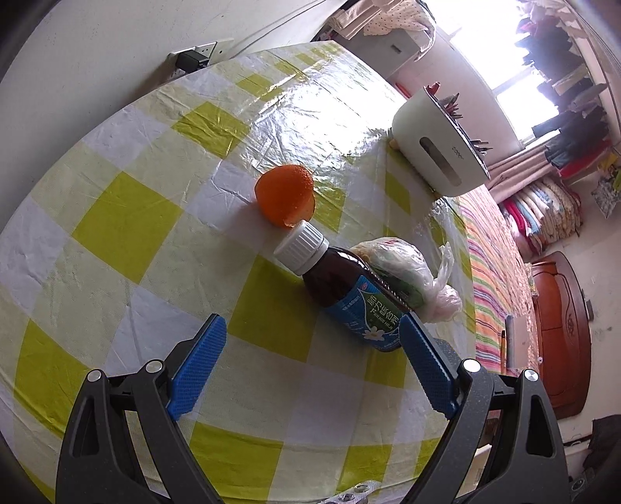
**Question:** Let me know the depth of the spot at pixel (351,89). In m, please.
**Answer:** 0.402 metres

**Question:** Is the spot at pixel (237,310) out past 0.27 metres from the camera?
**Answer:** nope

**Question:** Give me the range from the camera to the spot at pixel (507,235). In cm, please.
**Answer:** 114.8 centimetres

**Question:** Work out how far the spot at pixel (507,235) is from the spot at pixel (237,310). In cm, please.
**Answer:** 165.3 centimetres

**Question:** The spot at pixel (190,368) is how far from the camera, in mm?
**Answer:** 74 millimetres

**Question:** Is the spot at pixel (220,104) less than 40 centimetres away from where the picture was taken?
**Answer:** yep

